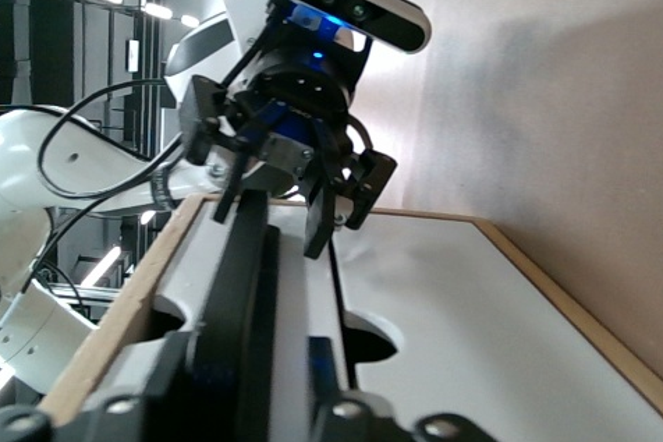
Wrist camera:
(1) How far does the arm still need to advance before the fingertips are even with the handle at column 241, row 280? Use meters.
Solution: 0.030
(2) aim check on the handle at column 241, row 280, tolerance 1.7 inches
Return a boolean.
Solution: True
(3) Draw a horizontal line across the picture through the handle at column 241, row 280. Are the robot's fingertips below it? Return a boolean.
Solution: True
